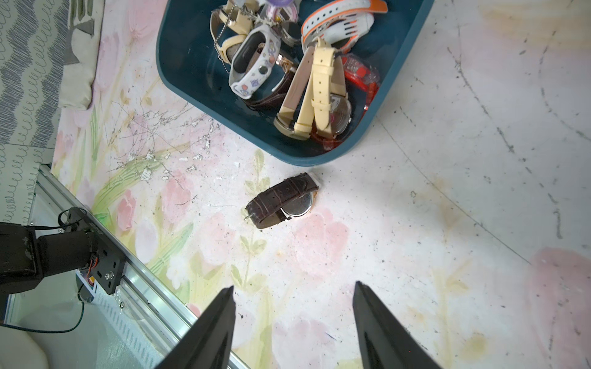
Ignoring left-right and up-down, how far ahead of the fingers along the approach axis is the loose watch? roughly 84 mm
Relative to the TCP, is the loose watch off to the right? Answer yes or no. no
